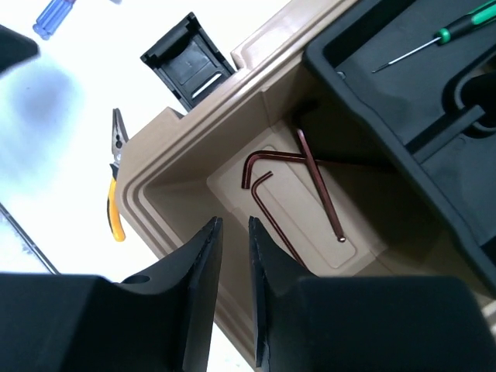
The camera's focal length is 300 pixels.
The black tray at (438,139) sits 15.3 cm from the gripper's fingertips.
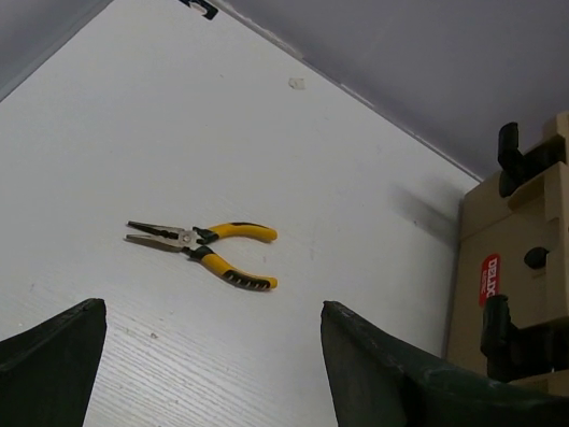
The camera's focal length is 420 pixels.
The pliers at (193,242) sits 28.8 cm from the gripper's fingertips.
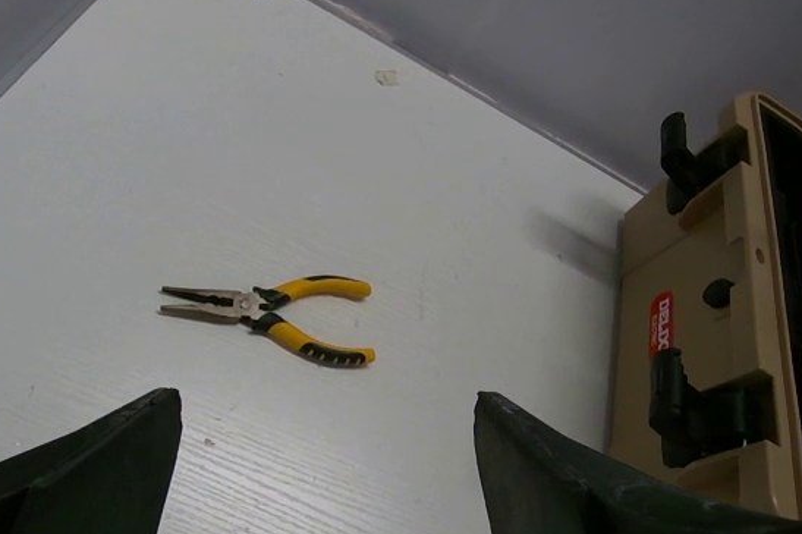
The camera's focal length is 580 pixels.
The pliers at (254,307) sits 28.9 cm from the gripper's fingertips.
